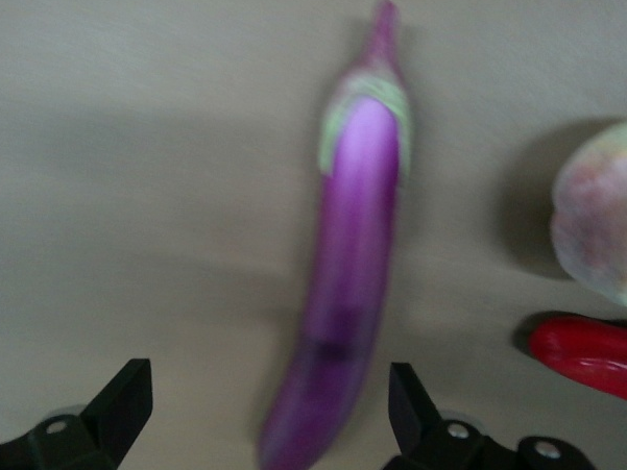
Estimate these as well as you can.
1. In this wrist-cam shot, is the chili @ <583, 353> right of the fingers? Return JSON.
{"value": true}
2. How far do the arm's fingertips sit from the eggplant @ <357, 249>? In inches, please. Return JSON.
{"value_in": 2.7}
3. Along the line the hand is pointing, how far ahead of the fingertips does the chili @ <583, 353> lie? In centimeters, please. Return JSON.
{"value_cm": 2.9}
